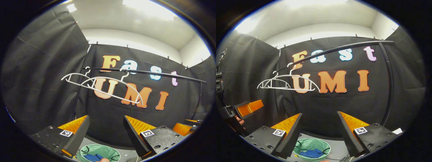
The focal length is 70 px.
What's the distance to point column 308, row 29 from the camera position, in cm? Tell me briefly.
Close to 154.0 cm.
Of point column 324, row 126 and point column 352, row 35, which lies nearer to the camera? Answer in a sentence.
Point column 324, row 126 is closest.
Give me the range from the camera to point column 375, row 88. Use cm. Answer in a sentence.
It's about 83.5 cm away.
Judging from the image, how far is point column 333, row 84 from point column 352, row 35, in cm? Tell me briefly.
Best guess: 152.8 cm.
